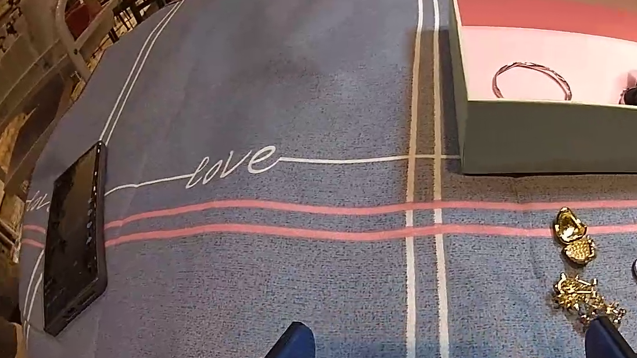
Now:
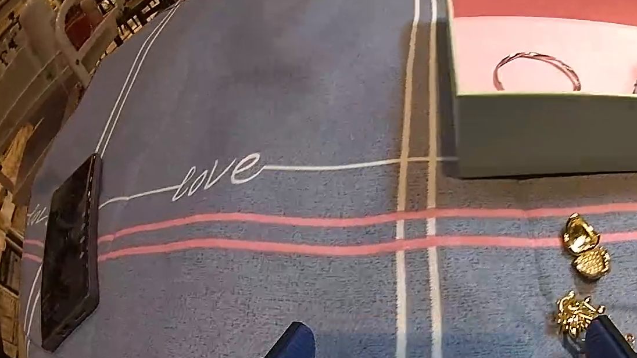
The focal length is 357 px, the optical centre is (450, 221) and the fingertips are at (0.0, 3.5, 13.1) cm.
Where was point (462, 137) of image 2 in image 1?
[468, 137]
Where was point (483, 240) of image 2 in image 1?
[484, 229]
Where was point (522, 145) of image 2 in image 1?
[520, 146]
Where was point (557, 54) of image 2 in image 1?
[550, 64]
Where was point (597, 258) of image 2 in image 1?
[584, 247]
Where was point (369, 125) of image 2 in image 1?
[378, 123]
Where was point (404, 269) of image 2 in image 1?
[413, 253]
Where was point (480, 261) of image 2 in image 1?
[481, 247]
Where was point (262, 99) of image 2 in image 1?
[272, 95]
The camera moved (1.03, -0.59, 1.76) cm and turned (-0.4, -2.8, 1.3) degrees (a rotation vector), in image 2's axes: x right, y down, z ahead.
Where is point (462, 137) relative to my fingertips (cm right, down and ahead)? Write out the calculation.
Match in image 1: (468, 137)
Lens distortion: small
With the camera's turn undone = (468, 137) rotated by (0.4, 2.8, -1.3) degrees = (484, 133)
Disparity in x = 484 - 462 = 22 px
Pixels from centre = 484 - 450 = 34 px
Depth = (focal length * move right - pixels from centre * move ahead) / disparity = (357 * 1.03 - 34 * 1.76) / 22 = (367.71 - 59.84) / 22 = 307.87 / 22 = 14.0 cm
Right of the camera = (x - centre x) * depth / focal length = (462 - 450) * 14.0 / 357 = 0.5 cm
Down from the camera = (y - centre y) * depth / focal length = (137 - 221) * 14.0 / 357 = -3.3 cm
Offset = (right, down, depth) - fingertips = (0.5, -3.3, 14.0) - (0.0, 3.5, 13.1) = (0.5, -6.8, 0.9) cm
Between the fingers? no
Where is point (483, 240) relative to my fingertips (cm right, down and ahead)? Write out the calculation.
Match in image 1: (484, 229)
Lens distortion: small
With the camera's turn undone = (484, 229) rotated by (0.4, 2.8, -1.3) degrees = (502, 226)
Disparity in x = 502 - 483 = 19 px
Pixels from centre = 502 - 450 = 52 px
Depth = (focal length * move right - pixels from centre * move ahead) / disparity = (357 * 1.03 - 52 * 1.76) / 19 = (367.71 - 91.52) / 19 = 276.19 / 19 = 14.5 cm
Right of the camera = (x - centre x) * depth / focal length = (483 - 450) * 14.5 / 357 = 1.3 cm
Down from the camera = (y - centre y) * depth / focal length = (240 - 221) * 14.5 / 357 = 0.8 cm
Offset = (right, down, depth) - fingertips = (1.3, 0.8, 14.5) - (0.0, 3.5, 13.1) = (1.3, -2.7, 1.4) cm
Between the fingers? no
